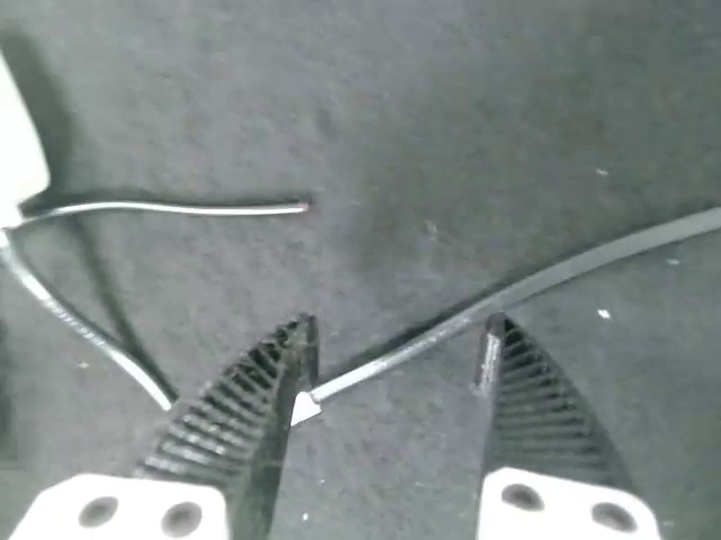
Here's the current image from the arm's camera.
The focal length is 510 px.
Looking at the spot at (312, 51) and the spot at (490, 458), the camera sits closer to the spot at (490, 458).
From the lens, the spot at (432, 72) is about 12.1 centimetres away.
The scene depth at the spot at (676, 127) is 11.5 centimetres.
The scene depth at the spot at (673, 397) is 12.9 centimetres.
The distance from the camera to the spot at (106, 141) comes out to 13.9 centimetres.
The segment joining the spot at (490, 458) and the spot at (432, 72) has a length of 8.7 centimetres.
